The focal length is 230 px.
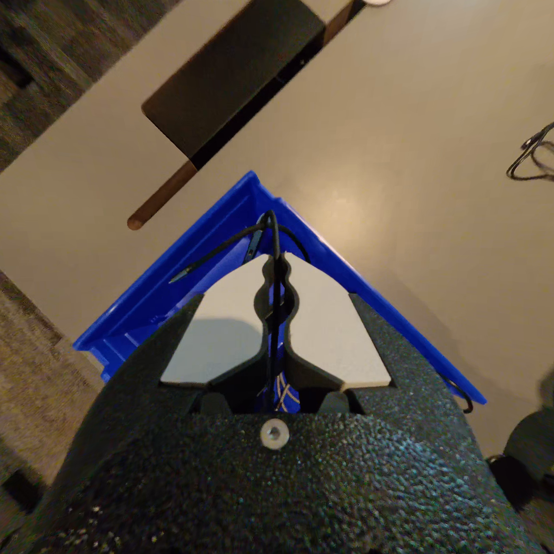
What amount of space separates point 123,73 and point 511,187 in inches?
20.79

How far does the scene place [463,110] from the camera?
305 mm

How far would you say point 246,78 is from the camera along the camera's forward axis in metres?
0.31

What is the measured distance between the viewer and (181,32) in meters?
0.31

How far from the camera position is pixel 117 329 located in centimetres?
22.2

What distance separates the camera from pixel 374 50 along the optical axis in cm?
30.7

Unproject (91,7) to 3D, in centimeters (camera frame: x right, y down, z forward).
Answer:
(-90.1, -130.9, 112.9)

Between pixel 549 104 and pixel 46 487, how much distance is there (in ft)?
6.45

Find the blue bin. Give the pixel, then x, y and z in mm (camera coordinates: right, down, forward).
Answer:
[338, 260], at (53, -14, 198)

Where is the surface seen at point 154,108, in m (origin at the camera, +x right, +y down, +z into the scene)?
(-0.160, -0.221, 0.304)

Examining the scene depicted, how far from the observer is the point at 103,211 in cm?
30.0

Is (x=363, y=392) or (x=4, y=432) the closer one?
(x=363, y=392)

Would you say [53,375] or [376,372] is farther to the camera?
[53,375]

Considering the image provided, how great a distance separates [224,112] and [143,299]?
0.26 metres

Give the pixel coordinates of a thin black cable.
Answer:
[274,239]

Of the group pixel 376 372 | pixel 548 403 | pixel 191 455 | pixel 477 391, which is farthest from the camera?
pixel 548 403

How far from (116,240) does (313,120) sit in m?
0.30

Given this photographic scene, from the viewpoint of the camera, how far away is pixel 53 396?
1.06 metres

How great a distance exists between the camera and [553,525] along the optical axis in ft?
0.95
